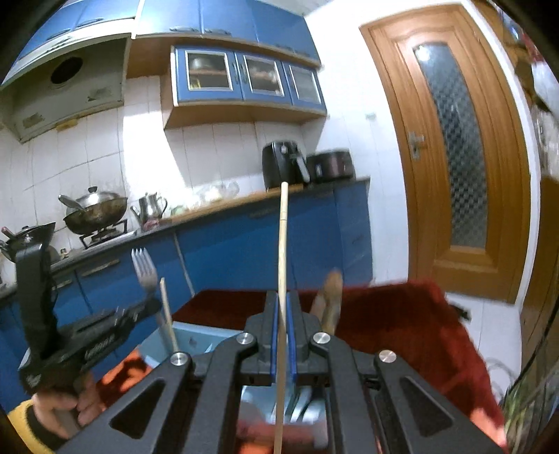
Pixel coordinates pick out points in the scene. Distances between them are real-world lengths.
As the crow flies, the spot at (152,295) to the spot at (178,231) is 20.0 inches.
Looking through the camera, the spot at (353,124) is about 50.0 inches away.
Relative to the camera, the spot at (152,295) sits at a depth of 7.8 inches.
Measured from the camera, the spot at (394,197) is 48.9 inches away.
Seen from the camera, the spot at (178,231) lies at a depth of 25.9 inches.
